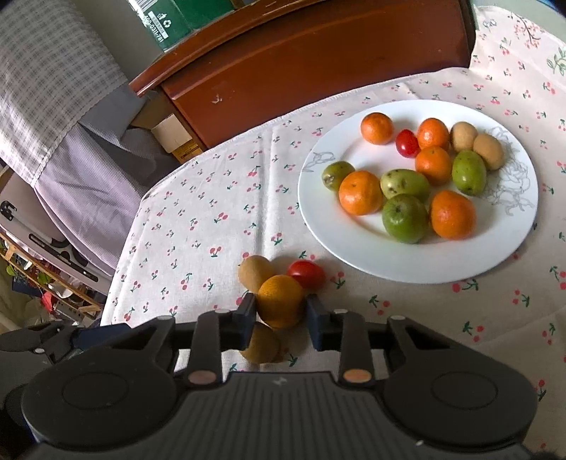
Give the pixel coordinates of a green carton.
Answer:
[166, 17]

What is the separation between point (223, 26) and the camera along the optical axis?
0.223 metres

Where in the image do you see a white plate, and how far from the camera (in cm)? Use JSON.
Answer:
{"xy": [406, 272], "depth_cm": 14.1}

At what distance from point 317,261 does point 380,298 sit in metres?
0.054

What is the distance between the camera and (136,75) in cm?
57.4

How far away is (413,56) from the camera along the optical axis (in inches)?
9.87

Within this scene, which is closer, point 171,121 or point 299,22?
point 299,22

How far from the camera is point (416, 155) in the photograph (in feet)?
0.628

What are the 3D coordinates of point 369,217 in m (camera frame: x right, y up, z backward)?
(0.064, 0.015, -0.181)

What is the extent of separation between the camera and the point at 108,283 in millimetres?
731

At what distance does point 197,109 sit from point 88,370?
360 mm

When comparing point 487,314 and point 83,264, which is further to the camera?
point 83,264

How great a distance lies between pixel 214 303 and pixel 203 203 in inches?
5.67

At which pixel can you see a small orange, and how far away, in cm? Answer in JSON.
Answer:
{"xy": [281, 301], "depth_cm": 13.4}

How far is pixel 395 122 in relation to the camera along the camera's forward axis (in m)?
0.227

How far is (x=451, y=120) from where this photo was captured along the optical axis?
19.5 centimetres

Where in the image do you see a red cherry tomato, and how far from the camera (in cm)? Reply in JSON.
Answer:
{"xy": [305, 273], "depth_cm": 16.9}

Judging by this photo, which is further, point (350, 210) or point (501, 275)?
point (350, 210)

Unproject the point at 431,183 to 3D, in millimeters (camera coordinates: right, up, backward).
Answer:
(111, 40, -168)

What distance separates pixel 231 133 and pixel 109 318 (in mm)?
303

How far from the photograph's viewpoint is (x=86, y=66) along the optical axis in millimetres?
364
